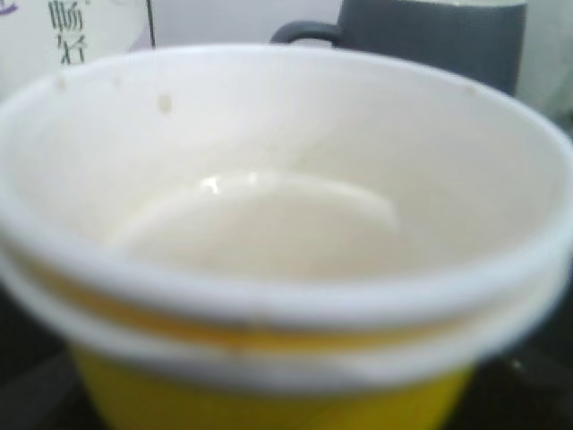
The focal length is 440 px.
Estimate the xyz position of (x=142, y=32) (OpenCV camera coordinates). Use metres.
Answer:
(-0.052, -0.061, 0.160)

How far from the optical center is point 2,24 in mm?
134

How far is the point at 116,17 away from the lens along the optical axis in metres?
0.150

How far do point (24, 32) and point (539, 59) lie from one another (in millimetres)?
251

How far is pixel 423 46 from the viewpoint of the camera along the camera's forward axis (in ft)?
0.573

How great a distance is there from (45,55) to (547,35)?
0.247 metres

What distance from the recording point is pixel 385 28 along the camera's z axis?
17.8cm

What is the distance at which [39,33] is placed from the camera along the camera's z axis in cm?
14.0

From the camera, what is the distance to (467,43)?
0.173m

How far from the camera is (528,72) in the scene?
0.254 m

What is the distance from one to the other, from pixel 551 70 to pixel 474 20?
10.7 cm

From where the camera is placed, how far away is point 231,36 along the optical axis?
0.292 metres

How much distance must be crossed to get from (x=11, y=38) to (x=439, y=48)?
0.150 metres

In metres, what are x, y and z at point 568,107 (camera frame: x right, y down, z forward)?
(0.156, -0.051, 0.245)

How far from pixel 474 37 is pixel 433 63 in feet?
0.057

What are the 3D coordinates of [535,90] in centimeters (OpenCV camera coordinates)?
(14.2, -6.2, 25.3)

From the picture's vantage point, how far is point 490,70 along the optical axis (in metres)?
0.181
